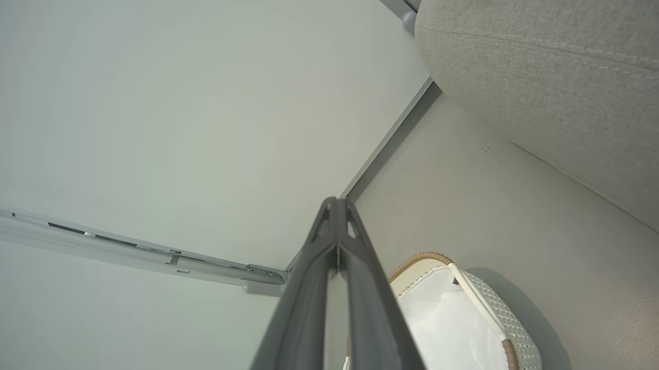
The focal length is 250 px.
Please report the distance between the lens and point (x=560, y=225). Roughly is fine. 40 cm
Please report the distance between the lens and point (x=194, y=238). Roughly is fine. 87 cm
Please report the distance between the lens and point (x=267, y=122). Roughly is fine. 69 cm
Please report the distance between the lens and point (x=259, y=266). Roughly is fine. 100 cm
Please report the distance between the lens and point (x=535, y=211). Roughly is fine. 44 cm
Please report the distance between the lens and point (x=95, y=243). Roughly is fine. 71 cm
